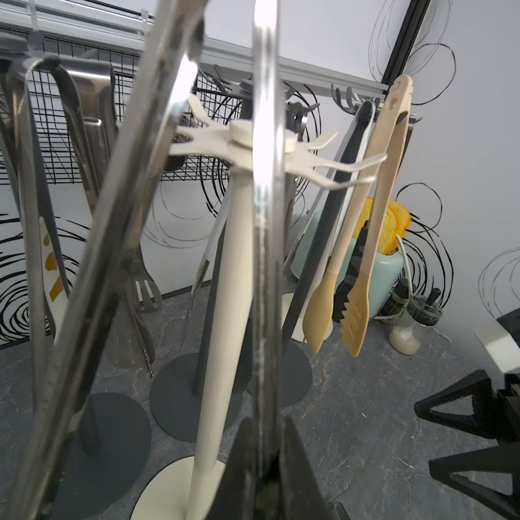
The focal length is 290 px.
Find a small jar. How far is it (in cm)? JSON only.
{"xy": [414, 331], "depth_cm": 59.8}
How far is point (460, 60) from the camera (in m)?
0.61
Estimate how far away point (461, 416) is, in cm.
31.0
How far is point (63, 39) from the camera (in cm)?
31.3
